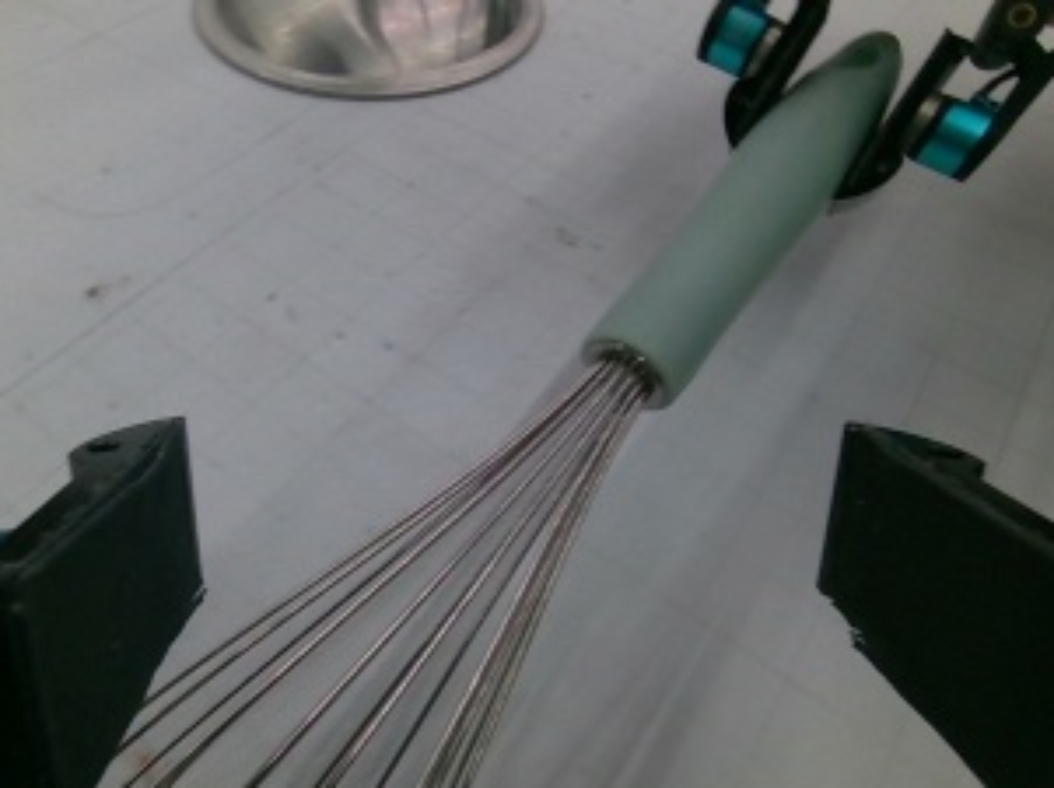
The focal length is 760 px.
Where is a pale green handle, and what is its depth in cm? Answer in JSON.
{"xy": [667, 320], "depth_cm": 14.8}
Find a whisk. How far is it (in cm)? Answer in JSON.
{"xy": [316, 733], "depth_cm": 15.7}
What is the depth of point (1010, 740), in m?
0.070
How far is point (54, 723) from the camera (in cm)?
6.7
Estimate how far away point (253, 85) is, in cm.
28.9
